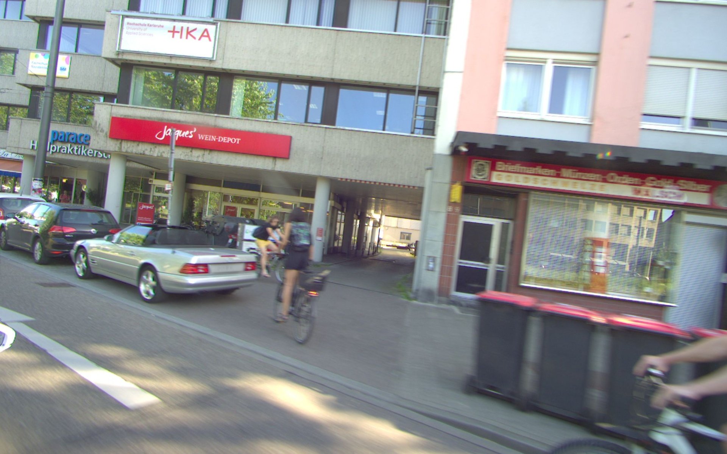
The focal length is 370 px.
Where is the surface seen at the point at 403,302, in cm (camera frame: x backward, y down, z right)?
(-908, 152, 94)

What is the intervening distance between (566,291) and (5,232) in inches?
579

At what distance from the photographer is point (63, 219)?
28.9ft

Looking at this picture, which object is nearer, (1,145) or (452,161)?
(452,161)

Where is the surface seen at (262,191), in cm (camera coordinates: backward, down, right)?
(-2188, -259, -599)

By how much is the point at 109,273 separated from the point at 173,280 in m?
2.17

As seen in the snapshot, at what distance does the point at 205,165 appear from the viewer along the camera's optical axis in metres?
16.7

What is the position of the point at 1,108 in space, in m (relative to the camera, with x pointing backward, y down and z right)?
(-29.05, -9.65, -28.26)

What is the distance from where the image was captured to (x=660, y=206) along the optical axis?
28.1ft

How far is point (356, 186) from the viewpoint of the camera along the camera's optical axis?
1717 centimetres

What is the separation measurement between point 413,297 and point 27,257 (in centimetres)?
1001

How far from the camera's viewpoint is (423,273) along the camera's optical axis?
936 centimetres

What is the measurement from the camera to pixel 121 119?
1600 centimetres

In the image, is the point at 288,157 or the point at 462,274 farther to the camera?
the point at 288,157

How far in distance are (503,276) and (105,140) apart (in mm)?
16957

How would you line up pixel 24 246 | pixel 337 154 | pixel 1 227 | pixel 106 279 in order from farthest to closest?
pixel 337 154 → pixel 1 227 → pixel 24 246 → pixel 106 279

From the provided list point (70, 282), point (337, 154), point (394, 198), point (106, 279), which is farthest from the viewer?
point (394, 198)

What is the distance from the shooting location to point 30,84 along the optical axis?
2175cm

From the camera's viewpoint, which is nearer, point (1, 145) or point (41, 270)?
point (41, 270)

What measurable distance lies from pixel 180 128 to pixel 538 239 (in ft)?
47.3

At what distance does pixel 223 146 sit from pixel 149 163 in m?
5.54

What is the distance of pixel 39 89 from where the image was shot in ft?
73.0

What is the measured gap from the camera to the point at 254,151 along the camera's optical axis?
15.5 meters
